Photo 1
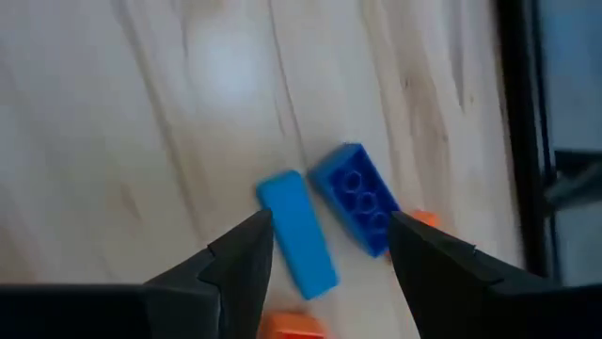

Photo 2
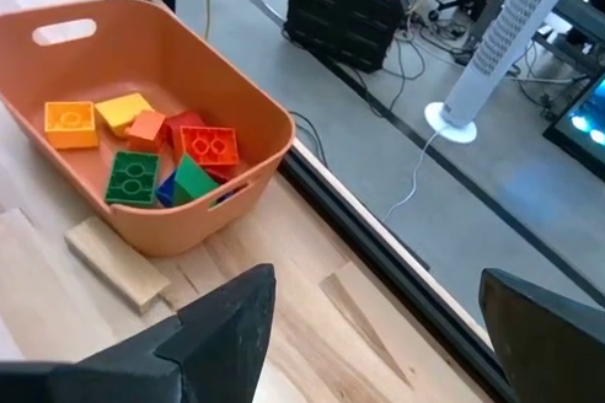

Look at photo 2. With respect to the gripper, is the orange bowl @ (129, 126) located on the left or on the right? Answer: Left.
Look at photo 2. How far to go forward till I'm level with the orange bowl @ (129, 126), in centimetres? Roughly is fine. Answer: Around 24 cm.
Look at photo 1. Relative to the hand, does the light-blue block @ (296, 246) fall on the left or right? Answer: Left.
